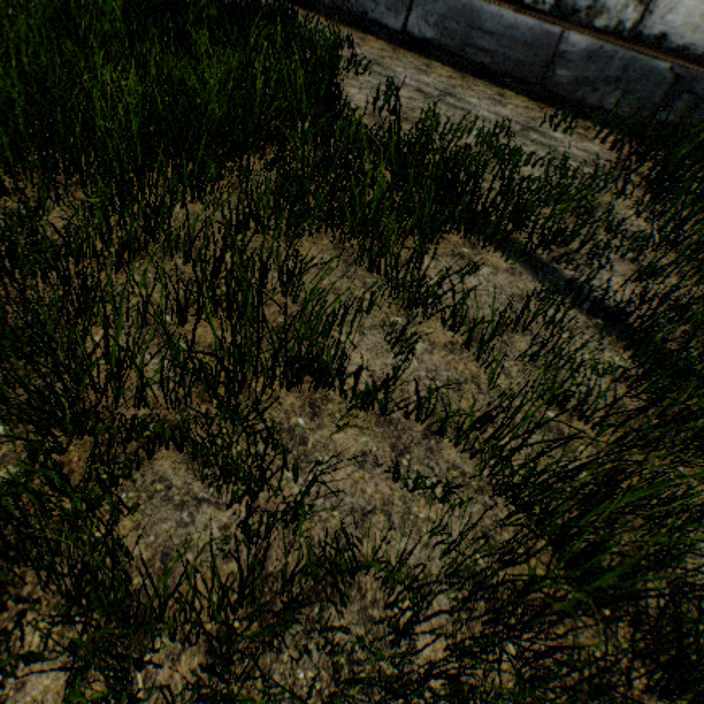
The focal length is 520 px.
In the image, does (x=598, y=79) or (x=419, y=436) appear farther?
(x=598, y=79)

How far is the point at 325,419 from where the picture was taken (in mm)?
2715

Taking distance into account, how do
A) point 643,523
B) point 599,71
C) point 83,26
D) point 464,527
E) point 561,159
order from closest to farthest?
point 464,527
point 643,523
point 83,26
point 561,159
point 599,71

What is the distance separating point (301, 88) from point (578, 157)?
2.88 metres

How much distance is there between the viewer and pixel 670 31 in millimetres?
5167

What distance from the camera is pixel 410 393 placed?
2949 millimetres

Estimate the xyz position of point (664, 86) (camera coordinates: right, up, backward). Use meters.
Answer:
(3.15, 2.73, -5.43)

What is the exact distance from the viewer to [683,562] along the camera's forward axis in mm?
2495

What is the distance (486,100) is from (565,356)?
12.5ft

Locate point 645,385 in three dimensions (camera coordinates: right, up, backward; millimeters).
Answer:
(1744, -178, -3390)

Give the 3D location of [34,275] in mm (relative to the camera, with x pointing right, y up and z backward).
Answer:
(-1706, 410, -2566)

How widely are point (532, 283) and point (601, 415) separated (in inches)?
48.5

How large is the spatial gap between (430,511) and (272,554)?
2.37ft

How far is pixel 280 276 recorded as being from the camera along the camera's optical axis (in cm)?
309

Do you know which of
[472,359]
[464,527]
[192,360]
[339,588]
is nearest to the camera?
[339,588]

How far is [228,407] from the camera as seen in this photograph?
91.8 inches

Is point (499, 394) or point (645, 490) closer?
point (645, 490)

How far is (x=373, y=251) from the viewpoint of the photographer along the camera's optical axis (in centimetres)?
334

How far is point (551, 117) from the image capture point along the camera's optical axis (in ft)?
17.8

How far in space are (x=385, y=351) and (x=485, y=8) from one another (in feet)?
16.2

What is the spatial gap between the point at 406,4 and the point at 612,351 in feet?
16.9

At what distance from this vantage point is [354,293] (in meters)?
3.37
